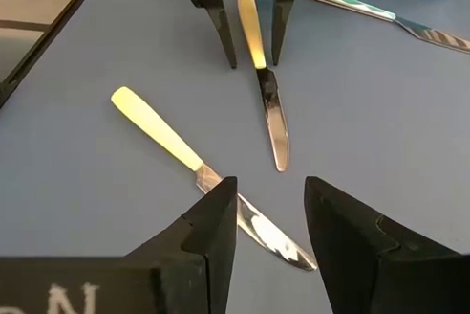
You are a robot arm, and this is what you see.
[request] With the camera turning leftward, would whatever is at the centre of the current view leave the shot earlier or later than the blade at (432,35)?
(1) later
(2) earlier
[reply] (1)
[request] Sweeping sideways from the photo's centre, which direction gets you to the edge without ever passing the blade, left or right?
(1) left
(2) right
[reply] (1)
